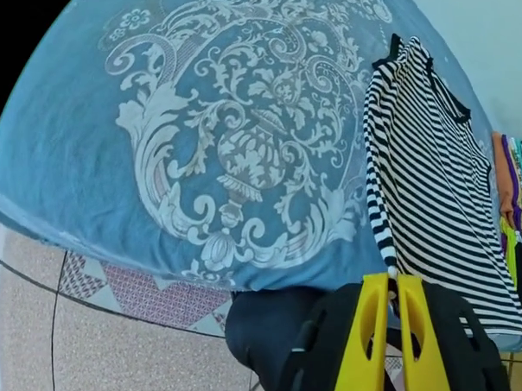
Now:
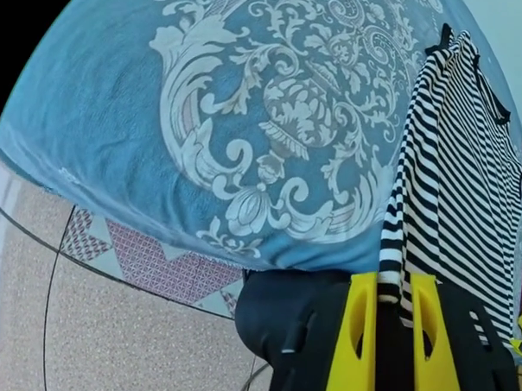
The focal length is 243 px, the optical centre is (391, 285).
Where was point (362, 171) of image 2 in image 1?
[312, 200]
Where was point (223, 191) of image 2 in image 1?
[196, 238]
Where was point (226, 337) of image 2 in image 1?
[223, 356]
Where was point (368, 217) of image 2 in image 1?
[321, 240]
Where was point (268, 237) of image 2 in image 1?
[238, 269]
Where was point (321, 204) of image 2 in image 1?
[276, 236]
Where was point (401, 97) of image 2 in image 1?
[347, 121]
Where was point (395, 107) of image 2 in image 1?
[341, 132]
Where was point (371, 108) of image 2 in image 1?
[317, 139]
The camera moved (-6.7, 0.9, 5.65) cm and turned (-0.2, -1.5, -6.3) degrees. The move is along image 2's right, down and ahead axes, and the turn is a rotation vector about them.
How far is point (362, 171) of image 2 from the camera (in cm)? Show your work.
Match in image 1: (312, 200)
Lens distortion: too large to triangulate
Depth by eye ≈ 34.7 cm
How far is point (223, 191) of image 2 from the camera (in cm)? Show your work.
Match in image 1: (196, 238)
Lens distortion: too large to triangulate
Depth by eye ≈ 21.1 cm
